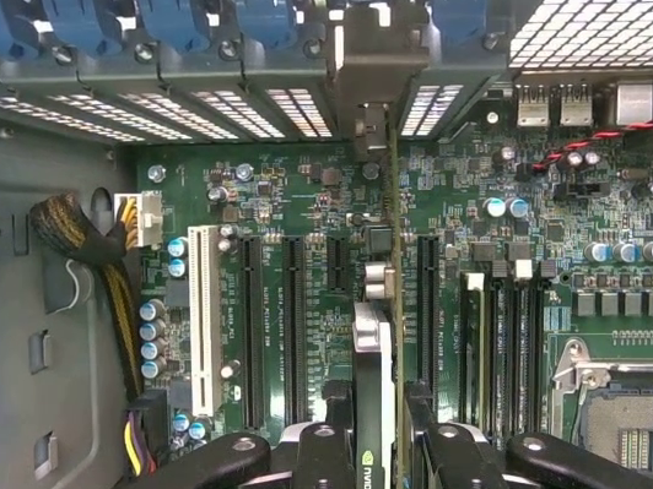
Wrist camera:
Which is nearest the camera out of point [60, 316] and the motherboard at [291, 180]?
Point [60, 316]
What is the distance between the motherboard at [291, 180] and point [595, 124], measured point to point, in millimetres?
136 mm
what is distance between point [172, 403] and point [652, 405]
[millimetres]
223 mm
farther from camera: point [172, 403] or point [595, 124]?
Point [172, 403]
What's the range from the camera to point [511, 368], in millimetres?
219 mm
